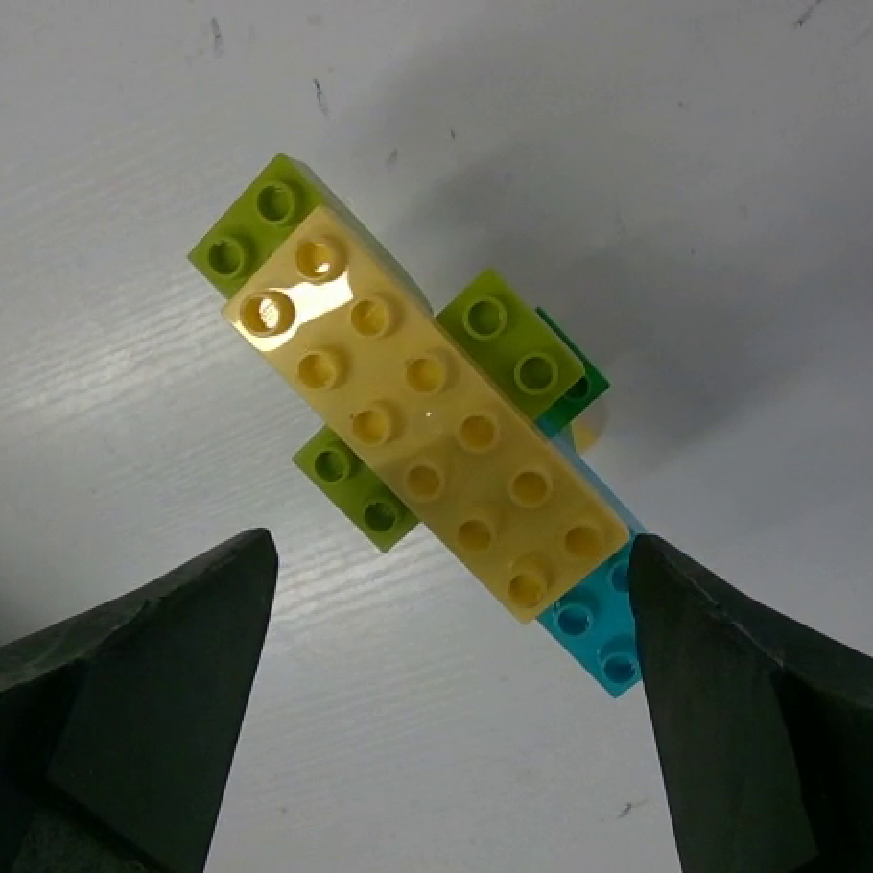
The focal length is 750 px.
**Question:** A vertical partition drawn in the image halfway between the long yellow brick at x=423, y=432 and the light blue brick at x=595, y=618 splits the picture in two. Which part holds the light blue brick at x=595, y=618: left or right?
**Answer:** right

**Question:** If I push the light blue brick at x=595, y=618 from its right side, will it move toward the centre or away from the centre of the photo?
**Answer:** toward the centre

